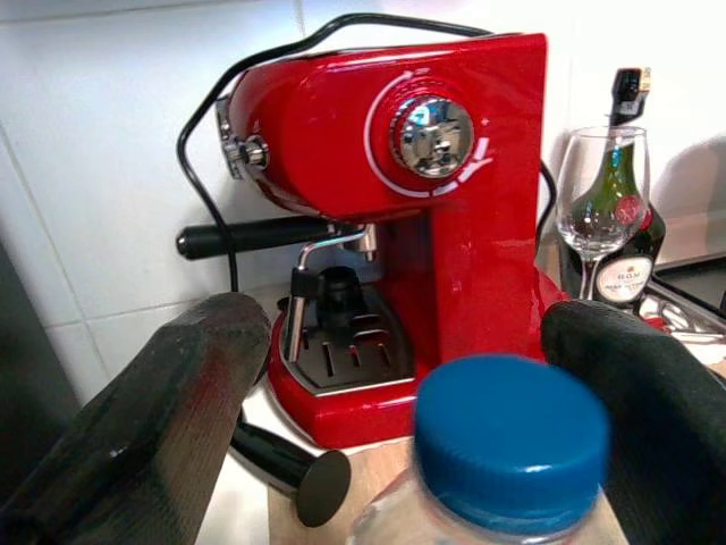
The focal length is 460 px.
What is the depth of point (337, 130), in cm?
26.9
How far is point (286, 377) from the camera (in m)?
0.39
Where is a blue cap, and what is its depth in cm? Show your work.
Position in the image: (511, 436)
Opposite edges: (414, 439), (607, 450)
Apparent span = sqrt((607 - 414)**2 + (450 - 439)**2) = 193 px
True span ~ 2.8 cm
Distance = focal length * true span / apparent span = 460 * 2.8 / 193 = 6.7 cm
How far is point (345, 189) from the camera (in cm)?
28.4
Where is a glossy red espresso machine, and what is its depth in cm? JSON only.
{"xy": [406, 147], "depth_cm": 26.5}
